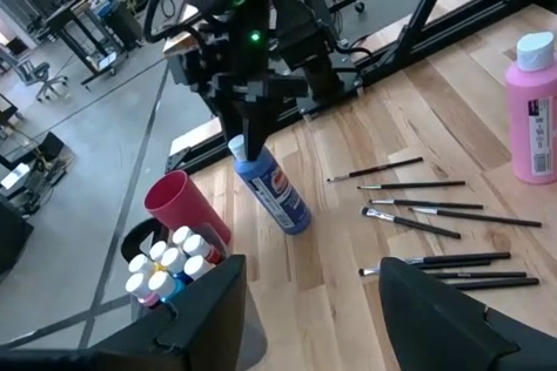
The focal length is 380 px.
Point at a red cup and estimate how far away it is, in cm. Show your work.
Location: (176, 204)
Edge pixels: (171, 229), (205, 202)
Apparent span = √((205 − 171)² + (229 − 202)²) = 43 px
True span ≈ 6.3 cm
Distance from the camera = focal length × true span / apparent span = 380 × 6.3 / 43 = 55.7 cm
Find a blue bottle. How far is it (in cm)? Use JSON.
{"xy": [260, 171], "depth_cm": 48.0}
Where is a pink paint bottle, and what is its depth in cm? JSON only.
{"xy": [537, 76], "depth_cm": 33.4}
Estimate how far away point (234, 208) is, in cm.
66.4
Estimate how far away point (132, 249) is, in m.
0.689
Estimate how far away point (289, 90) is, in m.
0.381
